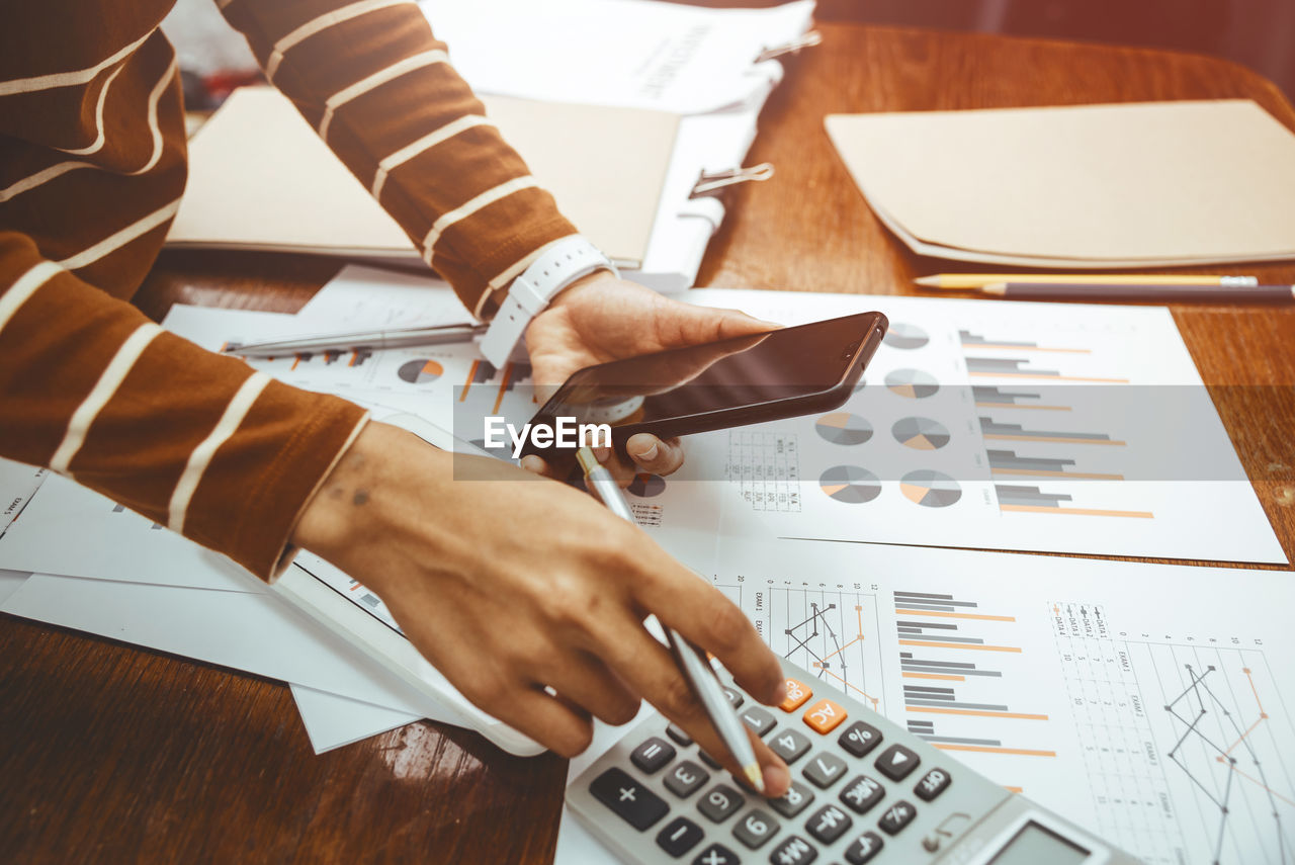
Question: camera to the beige folder located at [342, 215] longer than camera to the document with charts located at [993, 439]?
Answer: Yes.

Question: What's the depth of the smartphone located at [716, 382] in this frame in centimeters? Roughly is fine. Number only.
Answer: 45

Question: From the pen located at [1082, 278], how far is the white pen located at [679, 643] in centimeters? Roughly is fine. Number only.
Answer: 34

Question: which one is more distant the white pen located at [679, 643] or the pen located at [1082, 278]
Answer: pen

Question: Compute the depth of point [426, 532] in camera coordinates. Report lengths in centimeters. Roughly is fine. Number only.
Answer: 36

Question: From the camera's point of view, is point [572, 422] more than 87 centimetres away?
Answer: No.

